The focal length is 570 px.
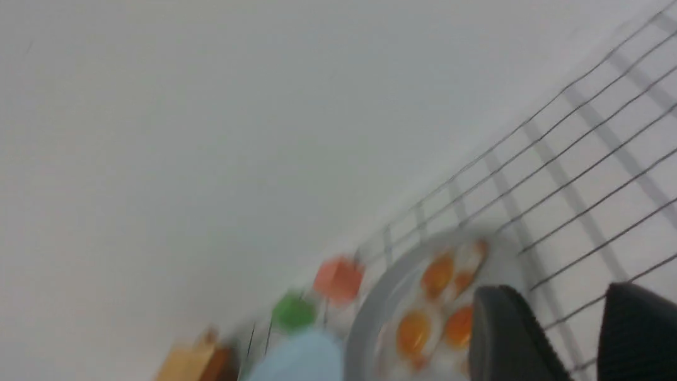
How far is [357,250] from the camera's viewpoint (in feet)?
2.175

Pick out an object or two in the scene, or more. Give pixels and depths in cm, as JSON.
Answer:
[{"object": "blurred eggs", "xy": [428, 316], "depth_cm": 46.8}]

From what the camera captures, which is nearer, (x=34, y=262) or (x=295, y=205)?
(x=295, y=205)

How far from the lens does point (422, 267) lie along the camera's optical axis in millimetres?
526

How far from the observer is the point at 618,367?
110mm

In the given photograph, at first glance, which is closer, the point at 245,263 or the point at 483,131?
the point at 483,131

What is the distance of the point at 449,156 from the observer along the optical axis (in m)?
0.613

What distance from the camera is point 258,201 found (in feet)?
2.164

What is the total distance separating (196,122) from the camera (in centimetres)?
60.0

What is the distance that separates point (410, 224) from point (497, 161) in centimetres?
11.3

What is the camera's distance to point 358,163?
62.7cm

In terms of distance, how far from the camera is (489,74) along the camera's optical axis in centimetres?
56.7

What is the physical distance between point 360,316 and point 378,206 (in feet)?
0.527

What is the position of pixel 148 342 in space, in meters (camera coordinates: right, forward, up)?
(-0.269, 0.807, -0.214)

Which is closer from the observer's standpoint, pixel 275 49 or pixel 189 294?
pixel 275 49

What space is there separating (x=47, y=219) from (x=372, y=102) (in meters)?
0.413

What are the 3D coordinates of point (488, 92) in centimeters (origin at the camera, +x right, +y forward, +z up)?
(15.0, 57.8, 9.9)

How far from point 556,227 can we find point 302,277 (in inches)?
14.07
